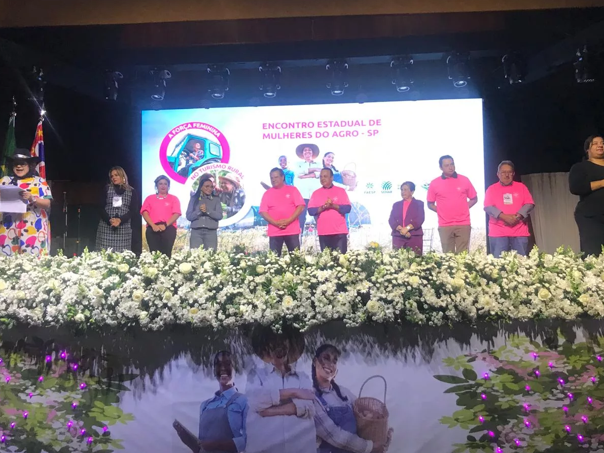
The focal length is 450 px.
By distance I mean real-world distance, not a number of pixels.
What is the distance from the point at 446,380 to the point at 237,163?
388 centimetres

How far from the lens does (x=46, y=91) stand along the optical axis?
179 inches

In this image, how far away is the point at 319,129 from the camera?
5.14m

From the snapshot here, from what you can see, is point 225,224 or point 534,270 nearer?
point 534,270

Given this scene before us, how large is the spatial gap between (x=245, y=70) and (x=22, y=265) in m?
3.69

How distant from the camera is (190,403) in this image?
1839mm

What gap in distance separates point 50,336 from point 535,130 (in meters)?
5.12

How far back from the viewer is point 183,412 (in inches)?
72.5

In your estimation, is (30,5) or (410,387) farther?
(30,5)

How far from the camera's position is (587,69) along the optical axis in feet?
13.1

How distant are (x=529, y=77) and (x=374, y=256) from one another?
3.78 meters

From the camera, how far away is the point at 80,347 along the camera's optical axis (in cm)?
188

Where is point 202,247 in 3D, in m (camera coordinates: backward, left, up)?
(-2.21, 0.49, -0.10)

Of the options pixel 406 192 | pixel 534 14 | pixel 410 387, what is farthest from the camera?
pixel 406 192

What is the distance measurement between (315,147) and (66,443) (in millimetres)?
3871

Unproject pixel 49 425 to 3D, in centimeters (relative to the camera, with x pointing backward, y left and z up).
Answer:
(-189, 104, -82)

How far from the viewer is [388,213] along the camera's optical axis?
5.08m

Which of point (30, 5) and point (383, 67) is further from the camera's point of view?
point (383, 67)

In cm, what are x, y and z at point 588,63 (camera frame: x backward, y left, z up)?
(-396, -254, 145)

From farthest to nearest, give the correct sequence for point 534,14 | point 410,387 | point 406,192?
point 406,192
point 534,14
point 410,387

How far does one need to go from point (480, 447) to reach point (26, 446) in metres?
1.86

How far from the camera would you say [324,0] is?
3.30 meters

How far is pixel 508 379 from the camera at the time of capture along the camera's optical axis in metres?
1.81
